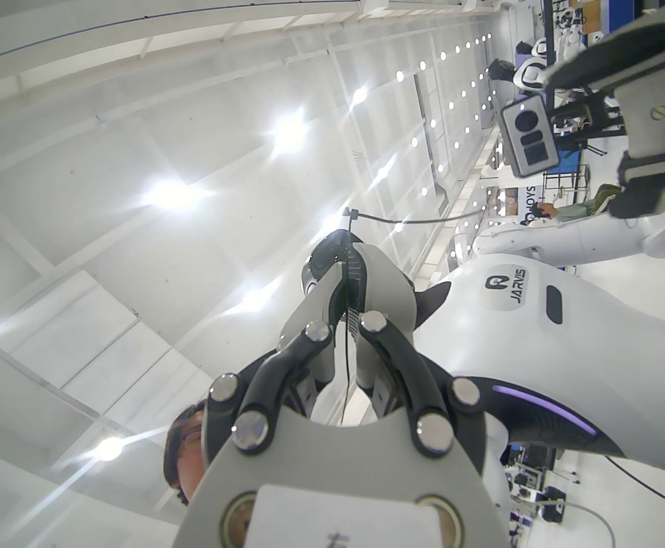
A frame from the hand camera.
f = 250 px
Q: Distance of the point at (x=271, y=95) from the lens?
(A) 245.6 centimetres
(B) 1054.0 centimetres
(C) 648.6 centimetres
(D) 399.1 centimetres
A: (D) 399.1 centimetres
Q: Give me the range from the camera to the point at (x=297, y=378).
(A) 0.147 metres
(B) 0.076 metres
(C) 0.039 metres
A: (B) 0.076 metres
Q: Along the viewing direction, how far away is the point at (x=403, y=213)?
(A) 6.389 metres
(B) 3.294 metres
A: (A) 6.389 metres
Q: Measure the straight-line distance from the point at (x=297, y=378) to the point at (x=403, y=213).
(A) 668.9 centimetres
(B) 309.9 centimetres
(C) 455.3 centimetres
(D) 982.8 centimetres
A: (A) 668.9 centimetres
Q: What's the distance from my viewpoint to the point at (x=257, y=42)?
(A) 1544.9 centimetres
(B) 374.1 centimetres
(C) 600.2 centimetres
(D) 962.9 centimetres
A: (B) 374.1 centimetres
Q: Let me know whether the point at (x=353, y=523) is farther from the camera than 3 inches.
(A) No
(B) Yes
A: (A) No
